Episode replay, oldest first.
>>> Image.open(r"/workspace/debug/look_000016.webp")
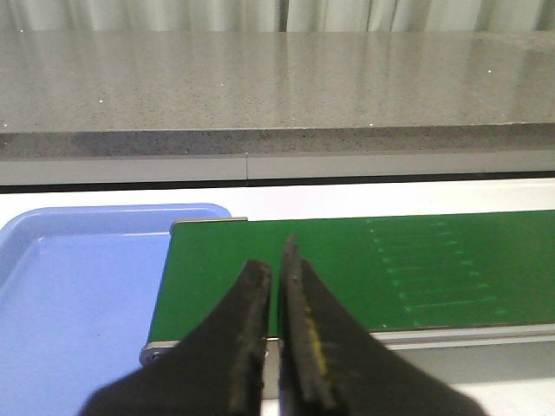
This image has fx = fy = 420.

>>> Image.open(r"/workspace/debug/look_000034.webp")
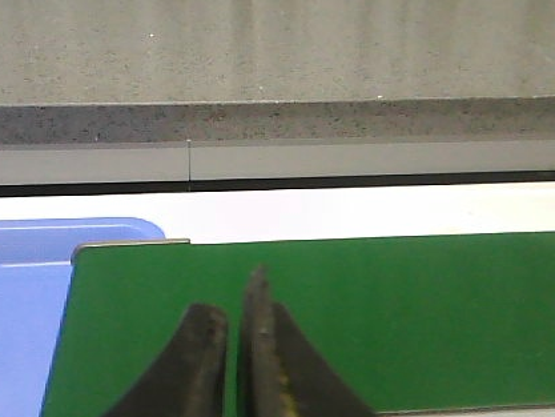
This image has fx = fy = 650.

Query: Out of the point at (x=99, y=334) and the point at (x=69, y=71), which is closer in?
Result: the point at (x=99, y=334)
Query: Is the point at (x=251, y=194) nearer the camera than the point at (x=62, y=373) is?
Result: no
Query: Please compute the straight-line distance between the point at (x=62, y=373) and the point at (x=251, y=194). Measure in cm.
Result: 31.9 centimeters
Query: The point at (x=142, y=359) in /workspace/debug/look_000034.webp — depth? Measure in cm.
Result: 35.4 centimeters
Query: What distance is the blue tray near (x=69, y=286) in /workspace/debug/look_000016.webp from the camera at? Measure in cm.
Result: 45.2 centimeters
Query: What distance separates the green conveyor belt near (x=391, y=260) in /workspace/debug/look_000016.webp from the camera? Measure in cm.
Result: 39.3 centimeters
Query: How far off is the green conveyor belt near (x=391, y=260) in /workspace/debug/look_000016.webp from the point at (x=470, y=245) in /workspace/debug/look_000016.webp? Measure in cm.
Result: 8.3 centimeters
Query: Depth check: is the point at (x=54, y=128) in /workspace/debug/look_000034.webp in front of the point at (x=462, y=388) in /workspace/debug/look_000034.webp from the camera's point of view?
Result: no
